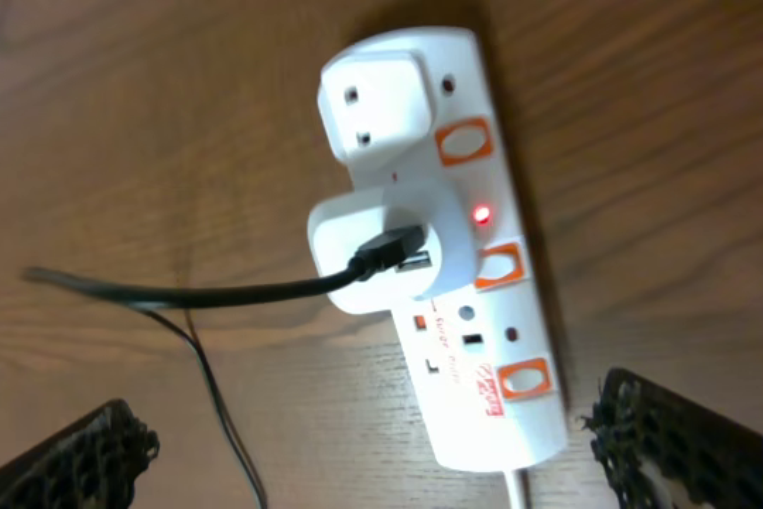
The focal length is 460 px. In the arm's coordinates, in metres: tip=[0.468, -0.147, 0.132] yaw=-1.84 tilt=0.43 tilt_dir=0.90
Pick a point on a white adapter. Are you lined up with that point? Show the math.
White adapter: at (403, 98)
Where the gripper would land: (441, 291)
Gap right in the picture: about -0.024 m
Gap up in the picture: about 0.070 m
Picture right, in the arm's axes = (cos(yaw), sin(yaw)) = (cos(-1.84), sin(-1.84)) = (-0.266, -0.964)
Picture up, in the arm's axes = (-sin(yaw), cos(yaw)) = (0.964, -0.266)
Move = gap right * picture right + gap up * picture up = -0.024 * (-0.266, -0.964) + 0.070 * (0.964, -0.266) = (0.074, 0.005) m
New position = tip + move = (0.468, -0.147) + (0.074, 0.005) = (0.542, -0.142) m
Length of the move = sqrt(0.074^2 + 0.005^2) = 0.074 m
Lined up (within 0.02 m)? 0.074 >= 0.02, so no
